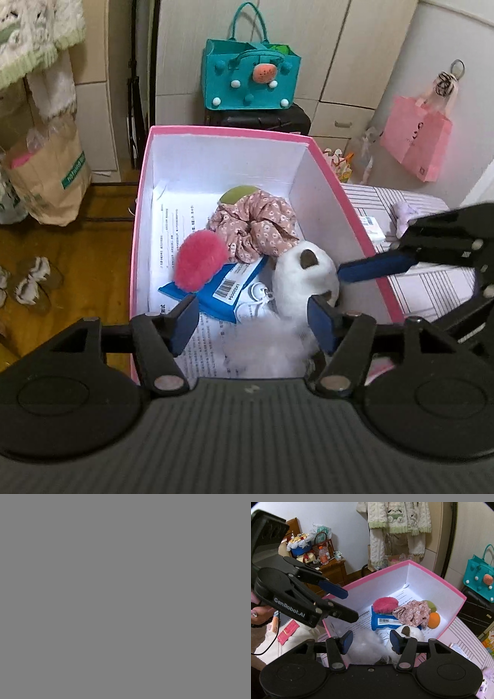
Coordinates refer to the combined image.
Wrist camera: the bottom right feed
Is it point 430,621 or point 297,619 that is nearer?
point 297,619

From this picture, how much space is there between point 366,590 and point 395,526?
64.8cm

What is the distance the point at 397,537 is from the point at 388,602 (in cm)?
111.2

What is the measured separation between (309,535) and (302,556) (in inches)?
8.01

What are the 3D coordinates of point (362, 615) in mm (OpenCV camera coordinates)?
(-27, 42, 312)

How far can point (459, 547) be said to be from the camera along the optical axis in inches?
23.50

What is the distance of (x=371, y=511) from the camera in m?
0.569

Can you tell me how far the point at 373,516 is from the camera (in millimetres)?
589

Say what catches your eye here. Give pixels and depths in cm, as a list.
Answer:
- orange ball (434, 620): 25.5 cm
- fluff (364, 645): 21.8 cm
- cluttered wooden cabinet (330, 570): 91.7 cm
- box (462, 595): 20.3 cm

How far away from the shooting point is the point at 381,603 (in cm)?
26.9

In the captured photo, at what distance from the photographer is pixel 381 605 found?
0.871ft

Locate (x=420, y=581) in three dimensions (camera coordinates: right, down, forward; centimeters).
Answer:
(14.2, -5.8, 31.4)

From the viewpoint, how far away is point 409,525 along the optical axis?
27.04 inches

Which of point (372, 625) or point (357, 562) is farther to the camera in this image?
point (357, 562)

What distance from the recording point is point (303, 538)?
736 millimetres

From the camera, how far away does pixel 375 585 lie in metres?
0.295

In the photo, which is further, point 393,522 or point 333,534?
point 333,534

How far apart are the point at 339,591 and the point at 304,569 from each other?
0.245ft
